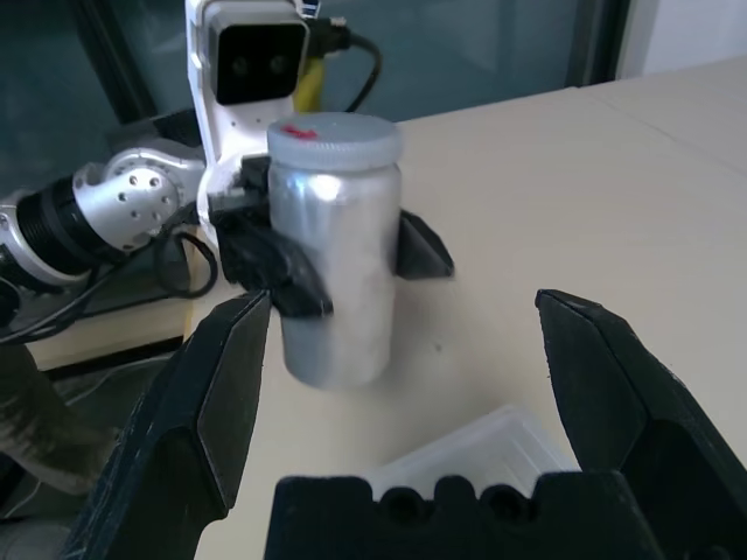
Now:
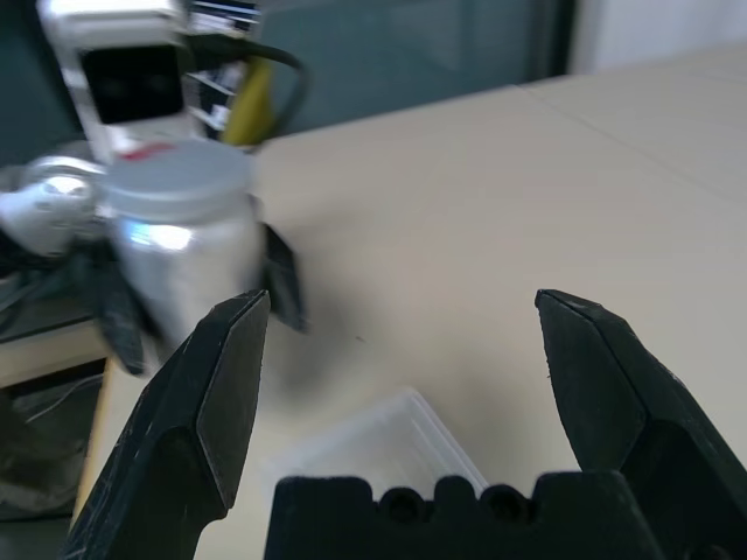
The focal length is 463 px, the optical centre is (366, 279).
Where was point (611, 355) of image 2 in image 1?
on the gripper
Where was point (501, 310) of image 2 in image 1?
hidden
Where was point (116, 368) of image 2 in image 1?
hidden
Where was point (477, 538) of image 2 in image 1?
on the gripper
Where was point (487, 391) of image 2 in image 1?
hidden
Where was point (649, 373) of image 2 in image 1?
on the gripper
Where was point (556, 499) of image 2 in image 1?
on the gripper
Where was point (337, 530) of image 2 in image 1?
on the gripper
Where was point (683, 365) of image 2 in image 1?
out of view
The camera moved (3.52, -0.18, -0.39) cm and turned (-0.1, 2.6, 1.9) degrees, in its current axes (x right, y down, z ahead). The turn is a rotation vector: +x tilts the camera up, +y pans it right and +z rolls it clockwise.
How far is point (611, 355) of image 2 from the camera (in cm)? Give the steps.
In image 1: it moves with the camera, so can't triangulate
Depth ≈ 9.0 cm
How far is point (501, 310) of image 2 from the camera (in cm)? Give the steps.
In image 1: hidden, so can't triangulate
Depth ≈ 36.2 cm
